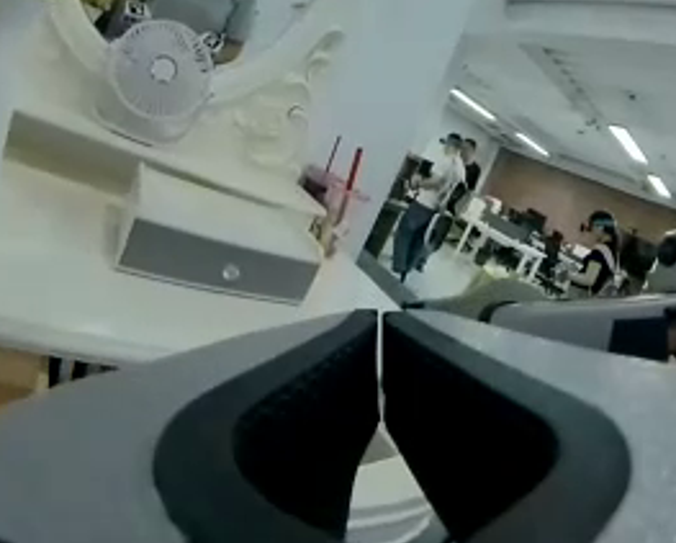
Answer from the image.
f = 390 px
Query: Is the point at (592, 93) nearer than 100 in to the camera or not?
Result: no
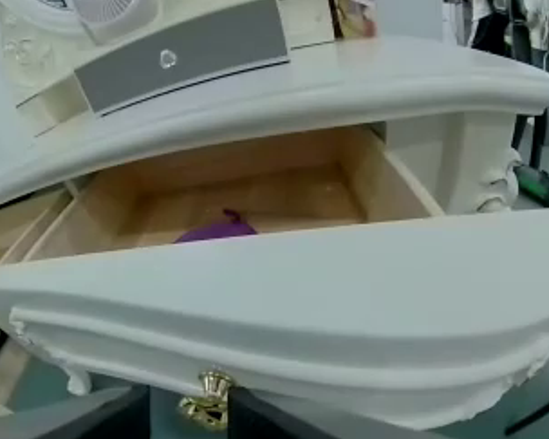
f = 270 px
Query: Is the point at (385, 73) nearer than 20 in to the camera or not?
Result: yes
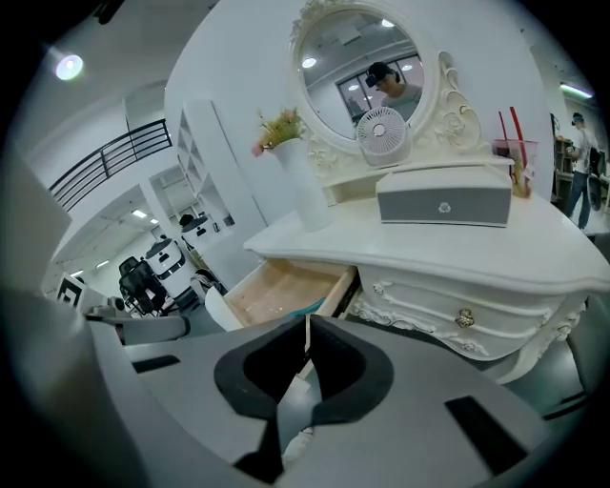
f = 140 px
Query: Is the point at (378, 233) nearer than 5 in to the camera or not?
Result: no
